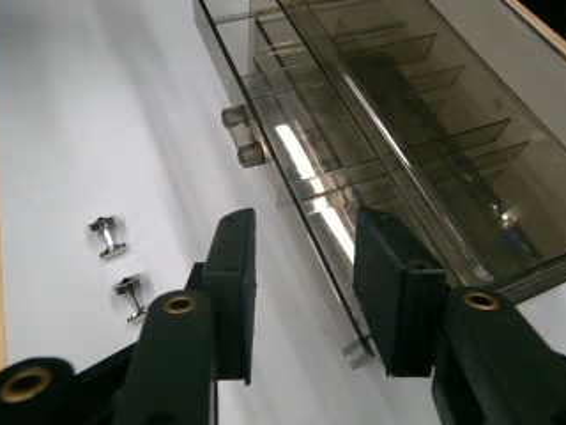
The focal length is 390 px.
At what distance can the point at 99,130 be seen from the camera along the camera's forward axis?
0.29m

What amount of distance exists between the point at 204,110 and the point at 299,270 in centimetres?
15.2

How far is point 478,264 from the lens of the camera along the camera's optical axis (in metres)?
0.13

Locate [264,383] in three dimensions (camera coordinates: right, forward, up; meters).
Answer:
(-0.010, 0.212, -0.094)

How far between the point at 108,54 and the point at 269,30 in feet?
0.55

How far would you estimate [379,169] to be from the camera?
6.88 inches

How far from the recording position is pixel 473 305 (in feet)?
0.23

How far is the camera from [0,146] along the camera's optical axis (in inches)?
10.93

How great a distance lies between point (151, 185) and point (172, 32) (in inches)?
6.54

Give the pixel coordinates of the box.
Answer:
[430,133]

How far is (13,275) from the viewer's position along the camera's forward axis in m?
0.23

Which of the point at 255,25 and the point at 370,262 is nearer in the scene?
the point at 370,262

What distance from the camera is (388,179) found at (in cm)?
17.2

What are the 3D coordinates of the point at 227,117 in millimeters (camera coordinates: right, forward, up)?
(-27, 187, 46)

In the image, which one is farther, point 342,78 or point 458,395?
point 342,78

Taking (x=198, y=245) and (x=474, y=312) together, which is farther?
(x=198, y=245)

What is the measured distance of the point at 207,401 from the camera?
0.160 ft

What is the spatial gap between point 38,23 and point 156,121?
167 millimetres
